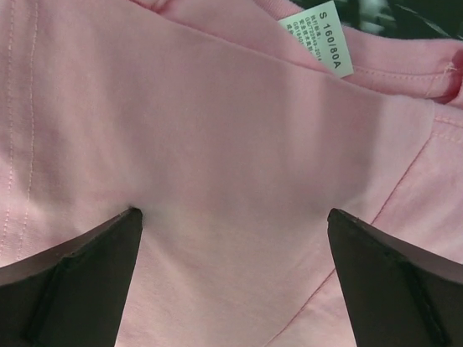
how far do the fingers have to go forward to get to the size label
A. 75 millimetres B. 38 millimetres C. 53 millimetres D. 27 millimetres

C. 53 millimetres

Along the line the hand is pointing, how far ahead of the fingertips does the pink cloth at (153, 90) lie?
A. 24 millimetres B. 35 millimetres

B. 35 millimetres

